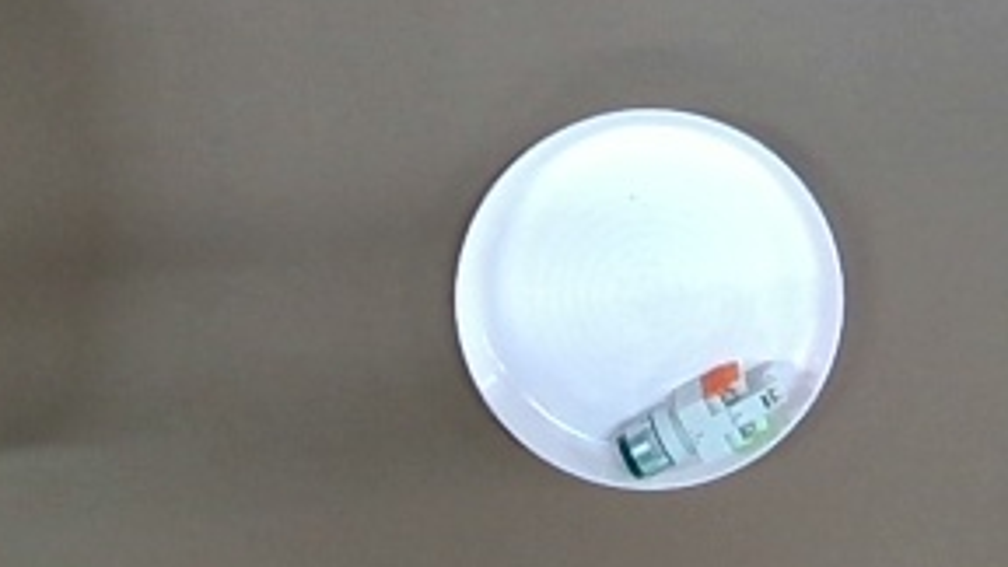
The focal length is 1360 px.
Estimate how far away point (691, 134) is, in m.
0.646
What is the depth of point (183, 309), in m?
0.663
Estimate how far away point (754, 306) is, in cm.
66.2
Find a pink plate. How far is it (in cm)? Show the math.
Position in the image: (645, 306)
Edge pixels: (514, 164), (786, 436)
Size in pixels = √((786 − 514)² + (436 − 164)²) = 385 px
Actual size ≈ 18.4 cm
Distance from the camera = focal length × actual size / size in pixels = 1360 × 18.4 / 385 = 65.0 cm
